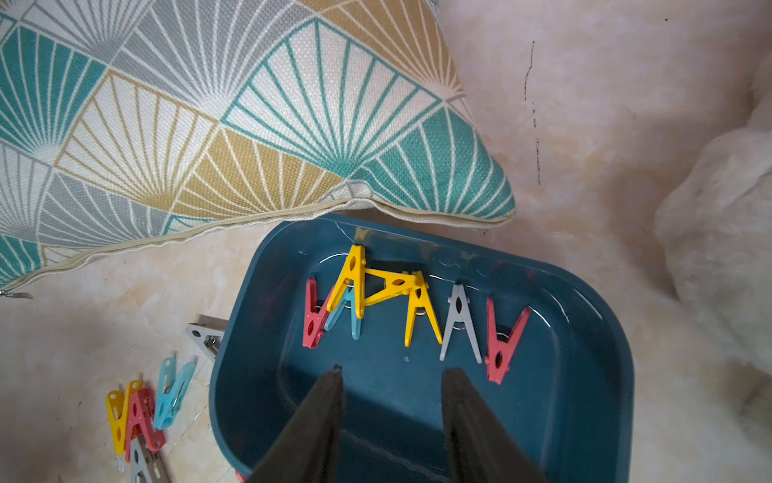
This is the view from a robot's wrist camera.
For the grey clothespin seen at (459, 302) versus the fluffy white plush toy seen at (701, 252), the item nearer the tool tip is the grey clothespin.
